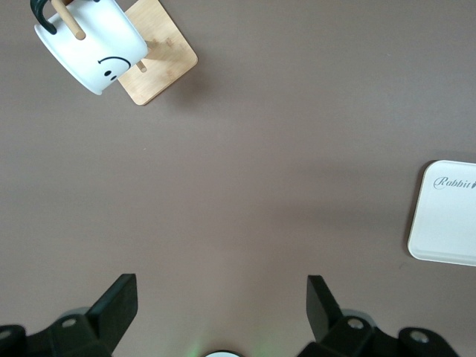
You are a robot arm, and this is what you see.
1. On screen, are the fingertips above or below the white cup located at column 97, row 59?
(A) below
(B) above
(A) below
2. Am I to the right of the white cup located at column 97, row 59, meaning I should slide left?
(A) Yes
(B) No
(A) Yes
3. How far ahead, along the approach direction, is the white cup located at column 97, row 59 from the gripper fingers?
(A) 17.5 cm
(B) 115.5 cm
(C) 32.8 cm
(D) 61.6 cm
(A) 17.5 cm
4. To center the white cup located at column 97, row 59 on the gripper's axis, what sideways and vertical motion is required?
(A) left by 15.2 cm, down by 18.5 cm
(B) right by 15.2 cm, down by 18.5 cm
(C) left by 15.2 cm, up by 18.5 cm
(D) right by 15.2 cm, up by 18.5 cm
(C) left by 15.2 cm, up by 18.5 cm
